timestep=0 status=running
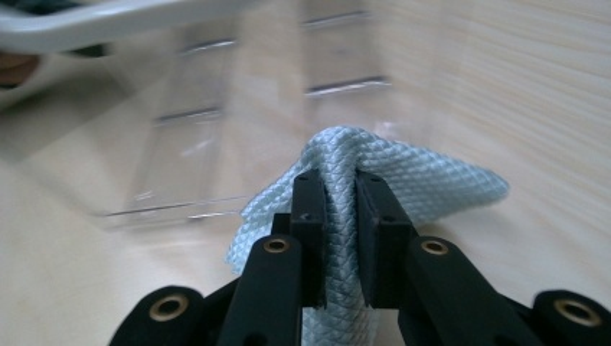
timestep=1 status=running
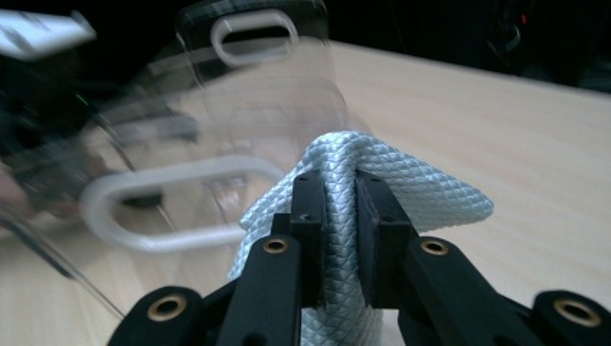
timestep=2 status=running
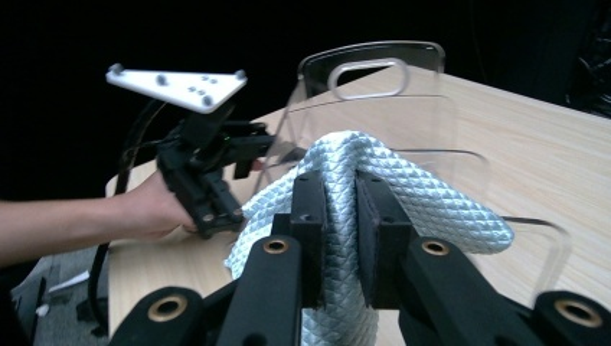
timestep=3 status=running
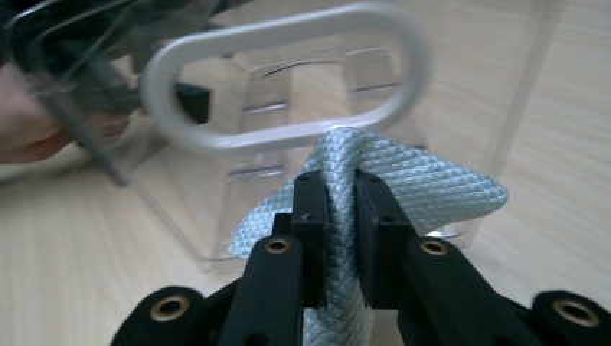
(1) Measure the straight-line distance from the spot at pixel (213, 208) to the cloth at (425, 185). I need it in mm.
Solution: My estimate is 154 mm.
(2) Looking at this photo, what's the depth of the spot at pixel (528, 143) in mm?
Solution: About 216 mm from the camera.
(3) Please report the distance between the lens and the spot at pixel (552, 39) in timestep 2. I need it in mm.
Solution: 1260 mm.
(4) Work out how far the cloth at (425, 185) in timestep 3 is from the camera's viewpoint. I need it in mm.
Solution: 113 mm or so.
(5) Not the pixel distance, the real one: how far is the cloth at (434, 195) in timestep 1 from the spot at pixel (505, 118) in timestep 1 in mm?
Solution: I get 298 mm.
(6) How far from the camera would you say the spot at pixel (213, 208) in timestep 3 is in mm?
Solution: The spot at pixel (213, 208) in timestep 3 sits about 221 mm away.
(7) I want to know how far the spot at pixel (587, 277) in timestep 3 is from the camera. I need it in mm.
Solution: I'd estimate 152 mm.
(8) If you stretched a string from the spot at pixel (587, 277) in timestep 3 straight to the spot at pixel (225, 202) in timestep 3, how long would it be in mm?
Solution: I get 209 mm.
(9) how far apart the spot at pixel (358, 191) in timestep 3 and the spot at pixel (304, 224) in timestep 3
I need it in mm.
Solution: ~26 mm
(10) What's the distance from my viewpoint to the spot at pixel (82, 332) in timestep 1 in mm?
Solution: The camera is 214 mm from the spot at pixel (82, 332) in timestep 1.
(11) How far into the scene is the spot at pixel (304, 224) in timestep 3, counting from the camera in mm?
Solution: That's 73 mm.
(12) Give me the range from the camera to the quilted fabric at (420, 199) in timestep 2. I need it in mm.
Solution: I'd estimate 111 mm.
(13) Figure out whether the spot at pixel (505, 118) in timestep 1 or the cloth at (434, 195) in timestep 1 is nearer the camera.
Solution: I'd say the cloth at (434, 195) in timestep 1.
